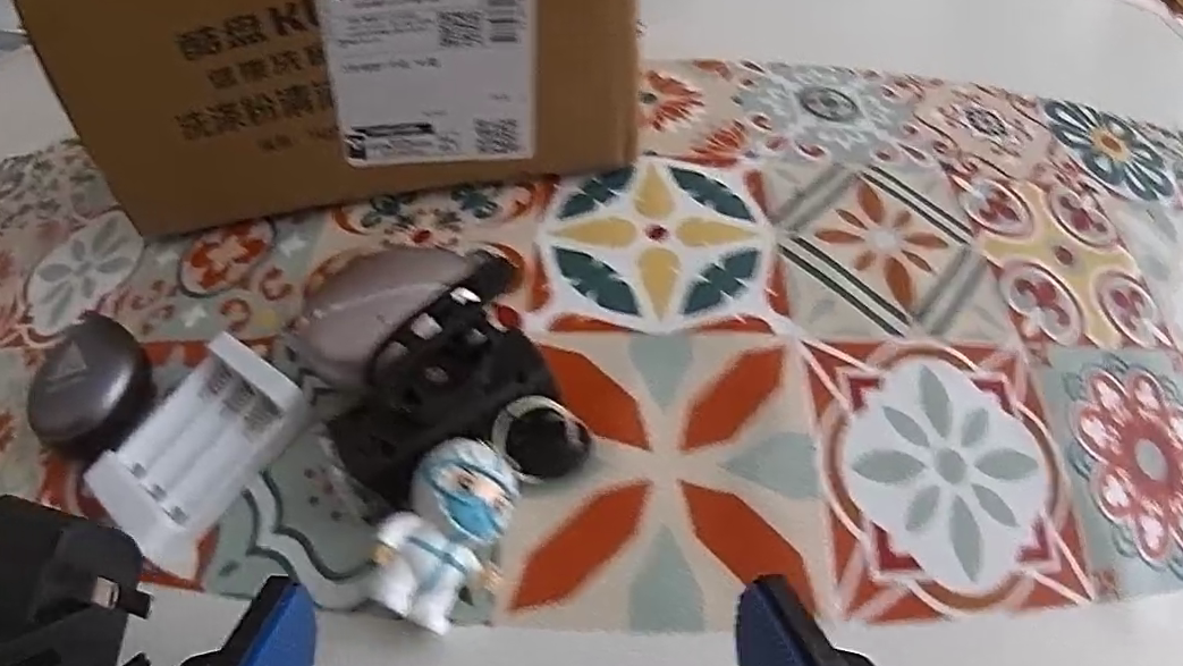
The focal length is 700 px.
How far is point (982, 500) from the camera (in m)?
0.180
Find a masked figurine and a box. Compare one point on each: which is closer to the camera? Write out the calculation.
Masked figurine: at (430, 550), depth ≈ 17.4 cm
Box: at (329, 13), depth ≈ 21.0 cm
Compare the depths: 17.4 < 21.0
Answer: masked figurine
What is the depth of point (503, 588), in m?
0.188
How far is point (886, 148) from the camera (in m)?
0.279
